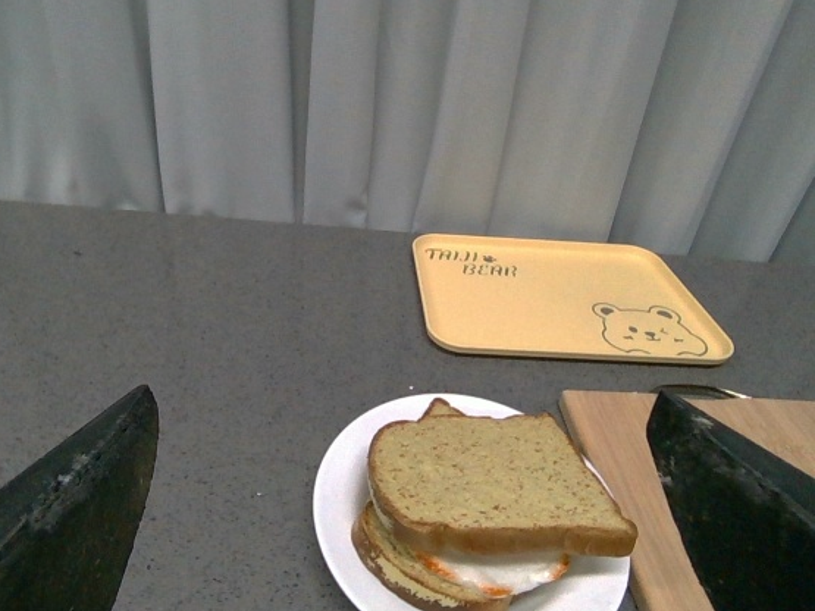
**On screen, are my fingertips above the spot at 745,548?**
yes

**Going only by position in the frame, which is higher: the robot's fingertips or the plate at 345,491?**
the robot's fingertips

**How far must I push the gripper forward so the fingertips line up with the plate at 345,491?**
roughly 194 mm

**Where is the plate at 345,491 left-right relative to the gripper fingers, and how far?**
8 mm to the left

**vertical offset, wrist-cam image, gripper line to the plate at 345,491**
232 mm down

